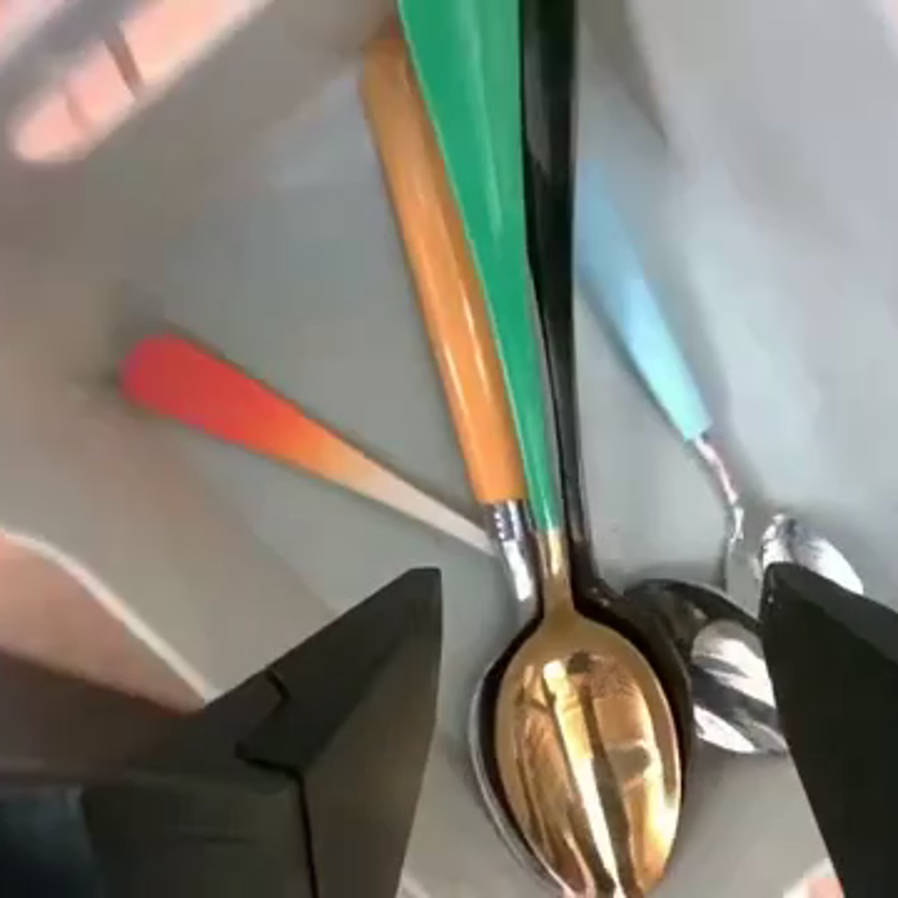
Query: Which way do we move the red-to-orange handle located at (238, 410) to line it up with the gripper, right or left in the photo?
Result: Right
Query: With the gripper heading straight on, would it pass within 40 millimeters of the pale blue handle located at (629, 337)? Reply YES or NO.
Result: YES
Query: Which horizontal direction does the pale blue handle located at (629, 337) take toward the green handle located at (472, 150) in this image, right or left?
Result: Left
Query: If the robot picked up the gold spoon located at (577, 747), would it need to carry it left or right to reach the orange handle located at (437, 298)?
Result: Left
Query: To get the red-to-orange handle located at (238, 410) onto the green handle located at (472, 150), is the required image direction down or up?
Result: Up
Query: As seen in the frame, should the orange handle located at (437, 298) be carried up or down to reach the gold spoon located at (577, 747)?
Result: Down
